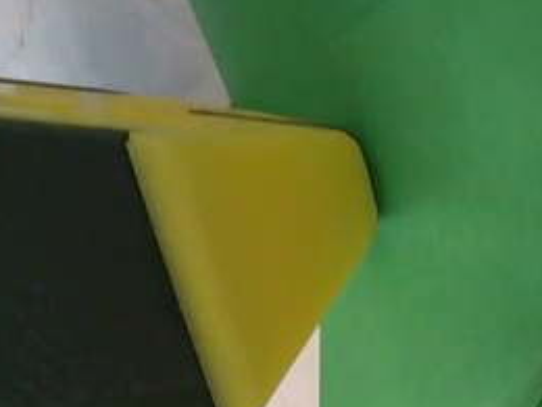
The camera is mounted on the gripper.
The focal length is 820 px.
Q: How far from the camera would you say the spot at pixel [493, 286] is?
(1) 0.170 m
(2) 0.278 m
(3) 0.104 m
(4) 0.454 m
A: 3
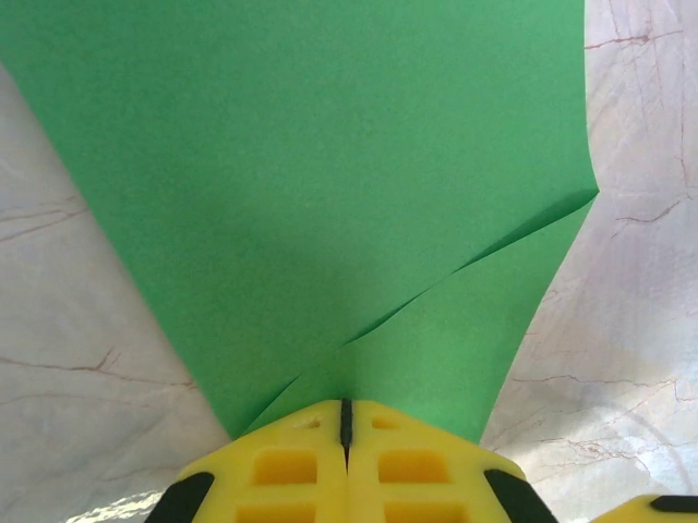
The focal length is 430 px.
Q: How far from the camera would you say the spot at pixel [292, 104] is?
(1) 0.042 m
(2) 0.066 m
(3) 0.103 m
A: 2
